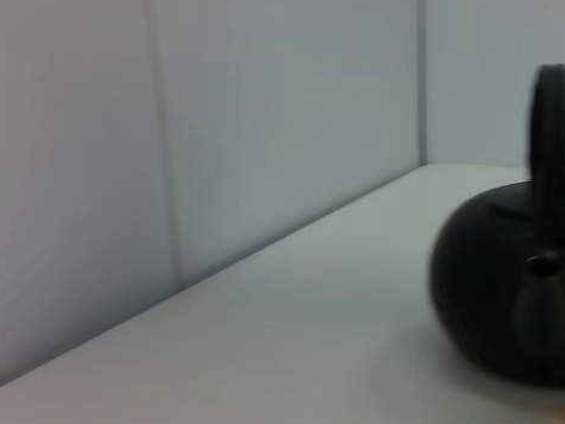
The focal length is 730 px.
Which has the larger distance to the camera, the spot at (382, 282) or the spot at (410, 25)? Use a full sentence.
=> Of the spot at (382, 282) and the spot at (410, 25), the camera is farther from the spot at (410, 25).
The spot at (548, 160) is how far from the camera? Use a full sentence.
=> The depth at the spot at (548, 160) is 13.4 inches.
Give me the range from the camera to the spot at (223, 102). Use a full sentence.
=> Relative to the camera, the spot at (223, 102) sits at a depth of 22.6 inches.
